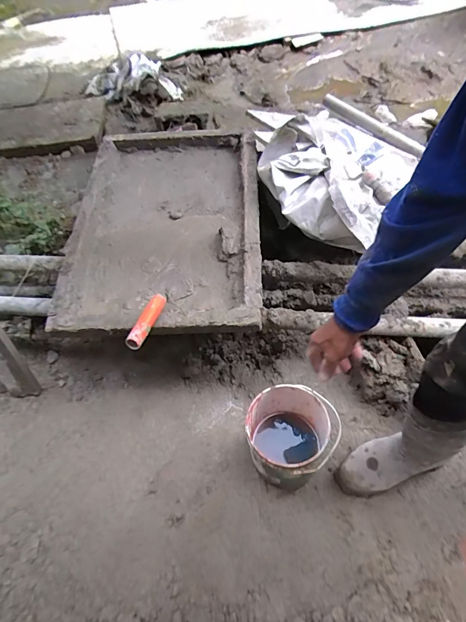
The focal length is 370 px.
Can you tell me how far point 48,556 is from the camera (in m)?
0.82

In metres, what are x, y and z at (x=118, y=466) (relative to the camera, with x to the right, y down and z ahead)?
(-0.290, 0.392, 0.923)

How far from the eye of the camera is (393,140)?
1457 millimetres

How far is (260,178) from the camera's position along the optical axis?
41.63 inches

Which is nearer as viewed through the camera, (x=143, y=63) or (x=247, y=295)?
(x=247, y=295)

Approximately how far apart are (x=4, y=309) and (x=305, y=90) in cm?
186.7

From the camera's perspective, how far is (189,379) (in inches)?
40.32

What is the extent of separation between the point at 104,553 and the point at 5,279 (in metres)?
0.86

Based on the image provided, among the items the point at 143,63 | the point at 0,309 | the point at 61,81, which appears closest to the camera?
the point at 0,309

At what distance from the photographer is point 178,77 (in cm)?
208.3

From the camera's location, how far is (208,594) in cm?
77.2

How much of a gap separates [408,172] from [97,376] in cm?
101.3

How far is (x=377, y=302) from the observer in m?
0.47

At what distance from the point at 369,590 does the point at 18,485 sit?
836 millimetres

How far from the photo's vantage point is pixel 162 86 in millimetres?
1959

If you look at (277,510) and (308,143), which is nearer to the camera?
(277,510)

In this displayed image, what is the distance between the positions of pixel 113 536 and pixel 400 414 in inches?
28.78

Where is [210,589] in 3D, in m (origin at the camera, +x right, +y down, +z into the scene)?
(-0.048, 0.591, 0.776)

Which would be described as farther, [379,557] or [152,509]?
[152,509]

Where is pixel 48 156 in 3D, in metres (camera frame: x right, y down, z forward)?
(-0.875, -0.731, 1.734)

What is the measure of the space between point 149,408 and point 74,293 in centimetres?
36.5

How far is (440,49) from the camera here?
2.13m

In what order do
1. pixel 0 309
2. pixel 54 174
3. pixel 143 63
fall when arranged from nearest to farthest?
pixel 0 309, pixel 54 174, pixel 143 63
